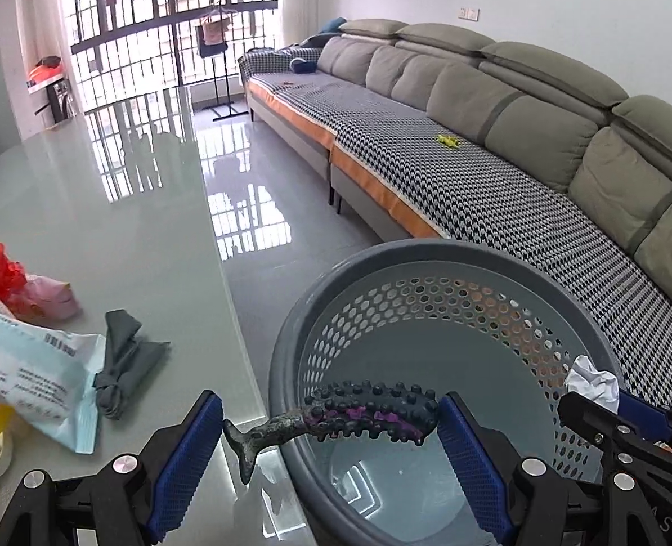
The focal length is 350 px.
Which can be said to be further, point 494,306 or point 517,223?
point 517,223

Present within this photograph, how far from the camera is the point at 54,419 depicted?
0.377 ft

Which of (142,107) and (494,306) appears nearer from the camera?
(494,306)

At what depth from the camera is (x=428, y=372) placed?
0.365 metres

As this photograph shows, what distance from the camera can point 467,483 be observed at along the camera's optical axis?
77 millimetres

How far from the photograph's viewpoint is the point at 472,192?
0.915 m

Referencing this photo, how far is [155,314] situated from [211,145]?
257.1 centimetres

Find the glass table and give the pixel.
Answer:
[116, 222]

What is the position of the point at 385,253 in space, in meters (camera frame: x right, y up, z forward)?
(0.041, 0.017, 0.283)

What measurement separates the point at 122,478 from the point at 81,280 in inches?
9.15

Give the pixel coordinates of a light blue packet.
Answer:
[15,368]

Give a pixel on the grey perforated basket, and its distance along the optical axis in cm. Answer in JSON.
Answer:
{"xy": [420, 267], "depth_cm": 30.0}

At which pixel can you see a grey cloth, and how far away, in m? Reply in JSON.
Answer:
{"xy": [125, 363], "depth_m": 0.157}

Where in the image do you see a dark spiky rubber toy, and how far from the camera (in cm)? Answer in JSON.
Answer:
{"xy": [364, 416], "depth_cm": 10.8}

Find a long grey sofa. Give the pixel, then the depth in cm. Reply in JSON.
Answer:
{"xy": [555, 155], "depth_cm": 102.9}

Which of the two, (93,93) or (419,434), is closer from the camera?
(419,434)

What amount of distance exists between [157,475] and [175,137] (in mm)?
510

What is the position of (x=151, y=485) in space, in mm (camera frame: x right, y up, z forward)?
(-42, -47, 59)

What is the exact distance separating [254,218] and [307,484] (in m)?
1.592

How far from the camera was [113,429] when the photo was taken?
0.457 ft

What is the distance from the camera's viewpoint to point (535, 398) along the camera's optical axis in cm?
28.2

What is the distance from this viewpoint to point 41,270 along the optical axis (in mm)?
233

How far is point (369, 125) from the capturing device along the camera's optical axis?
1.274m
